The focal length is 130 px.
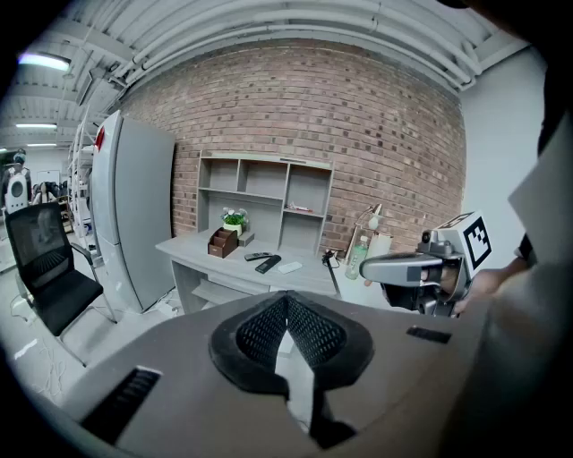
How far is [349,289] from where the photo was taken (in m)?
0.546

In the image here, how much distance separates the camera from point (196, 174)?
0.976 m

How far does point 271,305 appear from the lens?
7.9 cm

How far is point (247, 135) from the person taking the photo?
0.858 meters

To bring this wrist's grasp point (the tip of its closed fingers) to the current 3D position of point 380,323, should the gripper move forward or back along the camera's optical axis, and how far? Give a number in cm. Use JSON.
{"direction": "back", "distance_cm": 6.2}

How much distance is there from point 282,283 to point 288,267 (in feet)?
0.408

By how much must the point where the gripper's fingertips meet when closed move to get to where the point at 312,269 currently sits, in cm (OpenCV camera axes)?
(14.1, 18.1, 60.2)

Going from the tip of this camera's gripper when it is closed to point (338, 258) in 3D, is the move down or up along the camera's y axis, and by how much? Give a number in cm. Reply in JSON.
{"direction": "down", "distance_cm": 15.0}

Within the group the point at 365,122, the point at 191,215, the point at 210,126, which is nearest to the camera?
the point at 365,122

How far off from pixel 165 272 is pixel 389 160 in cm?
213.2

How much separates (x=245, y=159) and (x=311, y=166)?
40.3cm

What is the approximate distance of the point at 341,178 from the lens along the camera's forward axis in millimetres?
850

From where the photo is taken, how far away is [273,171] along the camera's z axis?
35.03 inches

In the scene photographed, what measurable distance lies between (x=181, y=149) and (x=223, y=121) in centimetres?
47.6

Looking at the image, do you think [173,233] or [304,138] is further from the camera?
[173,233]

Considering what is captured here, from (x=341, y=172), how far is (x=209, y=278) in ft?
4.547

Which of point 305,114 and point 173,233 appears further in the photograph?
point 173,233

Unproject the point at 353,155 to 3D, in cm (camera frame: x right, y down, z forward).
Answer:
(46.6, -49.1, 80.2)

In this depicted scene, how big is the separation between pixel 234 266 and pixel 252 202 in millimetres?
496

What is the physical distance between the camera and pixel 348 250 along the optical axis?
2.680 feet

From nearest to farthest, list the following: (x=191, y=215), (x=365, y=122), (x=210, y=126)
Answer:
(x=365, y=122), (x=210, y=126), (x=191, y=215)

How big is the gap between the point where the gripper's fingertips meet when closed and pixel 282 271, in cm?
55.3

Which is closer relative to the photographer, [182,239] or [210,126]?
[182,239]

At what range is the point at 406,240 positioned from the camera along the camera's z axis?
87.3 centimetres

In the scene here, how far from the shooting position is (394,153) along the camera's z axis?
2.451 ft

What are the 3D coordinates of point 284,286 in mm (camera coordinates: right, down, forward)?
(-2, 257, 550)

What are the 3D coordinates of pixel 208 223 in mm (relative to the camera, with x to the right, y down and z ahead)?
(-635, -31, 1036)
